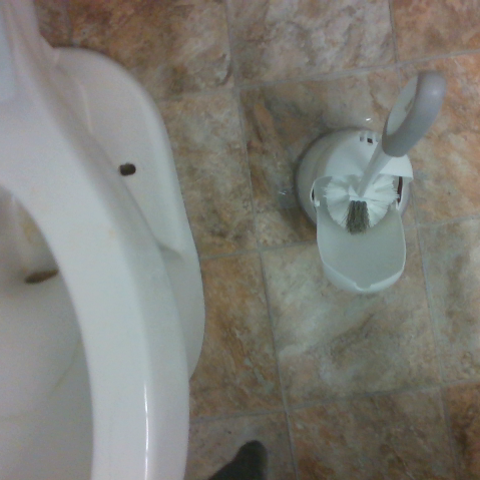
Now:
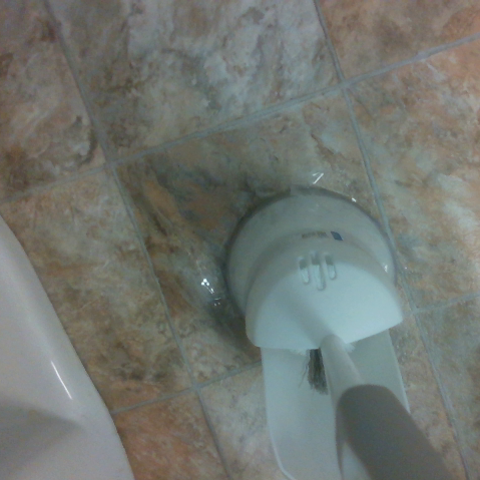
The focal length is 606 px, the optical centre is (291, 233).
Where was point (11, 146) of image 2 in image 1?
[178, 64]
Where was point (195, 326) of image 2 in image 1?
[268, 207]
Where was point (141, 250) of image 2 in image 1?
[243, 149]
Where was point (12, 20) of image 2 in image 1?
out of view
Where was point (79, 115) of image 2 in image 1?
[225, 53]
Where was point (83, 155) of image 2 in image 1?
[221, 79]
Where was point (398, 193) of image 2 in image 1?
[421, 142]
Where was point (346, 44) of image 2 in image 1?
[404, 39]
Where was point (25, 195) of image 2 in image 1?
[178, 98]
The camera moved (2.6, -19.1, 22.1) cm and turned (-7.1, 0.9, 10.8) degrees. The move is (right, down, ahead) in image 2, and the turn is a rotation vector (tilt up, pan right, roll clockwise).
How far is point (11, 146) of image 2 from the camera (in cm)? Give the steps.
Match in image 1: (178, 64)
Lens distortion: small
Corrected for the turn = (178, 64) rotated by (7.1, -0.9, -10.8) degrees = (125, 6)
Disparity in y = 6 - 146 = -140 px
Pixels from centre = 6 - 233 = -227 px
Depth = (focal length × move down - pixels from centre × move ahead) / disparity = (606 × (-19.1) - (-227) × 22.1) / (-140) = (-11574.6 - (-5016.7)) / (-140) = -6557.9 / (-140) = 46.8 cm
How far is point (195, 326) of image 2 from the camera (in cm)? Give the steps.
Match in image 1: (268, 207)
Lens distortion: small
Corrected for the turn = (268, 207) rotated by (7.1, -0.9, -10.8) degrees = (247, 137)
Disparity in y = 137 - 326 = -189 px
Pixels from centre = 137 - 233 = -96 px
Depth = (focal length × move down - pixels from centre × move ahead) / disparity = (606 × (-19.1) - (-96) × 22.1) / (-189) = (-11574.6 - (-2121.6)) / (-189) = -9453 / (-189) = 50.0 cm
